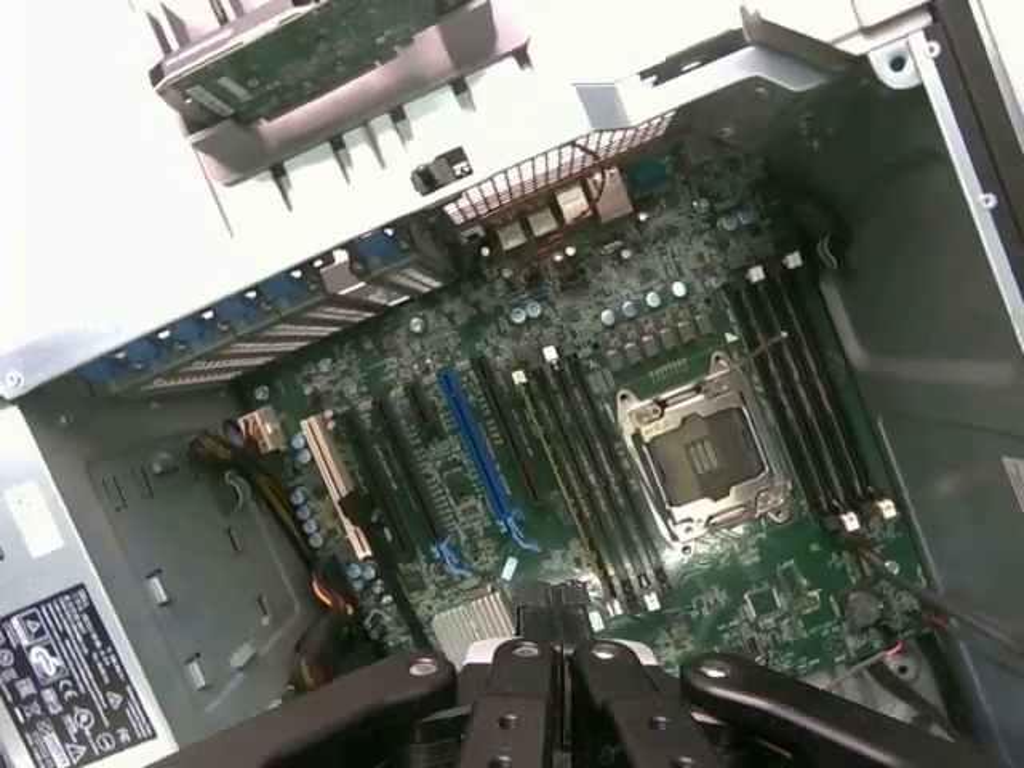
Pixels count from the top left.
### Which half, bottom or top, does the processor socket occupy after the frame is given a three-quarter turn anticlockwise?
bottom

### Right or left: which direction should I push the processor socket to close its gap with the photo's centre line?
left

